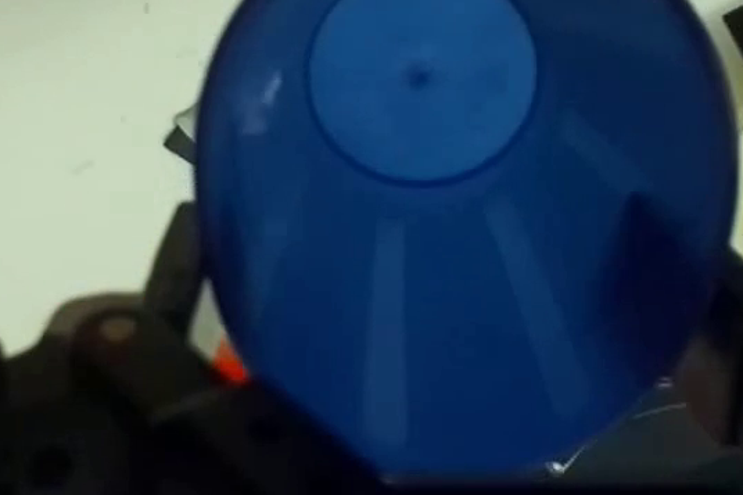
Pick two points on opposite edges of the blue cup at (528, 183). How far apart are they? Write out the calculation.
Real size ≈ 7.2 cm
Endpoints: (196, 183), (735, 183)
Size in pixels = 735 - 196 = 539 px
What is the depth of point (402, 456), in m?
0.145
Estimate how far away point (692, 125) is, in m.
0.139
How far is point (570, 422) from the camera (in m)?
0.144
